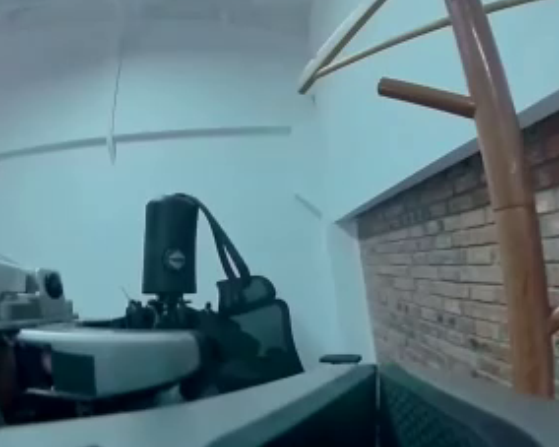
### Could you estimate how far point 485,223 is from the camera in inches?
27.5

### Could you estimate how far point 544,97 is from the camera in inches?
13.5

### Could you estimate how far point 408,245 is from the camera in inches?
46.6

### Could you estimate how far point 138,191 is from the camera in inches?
78.4

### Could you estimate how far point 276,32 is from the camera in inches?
86.5

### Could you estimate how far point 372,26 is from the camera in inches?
39.1

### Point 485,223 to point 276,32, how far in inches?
88.2

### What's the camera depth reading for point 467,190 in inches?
30.1

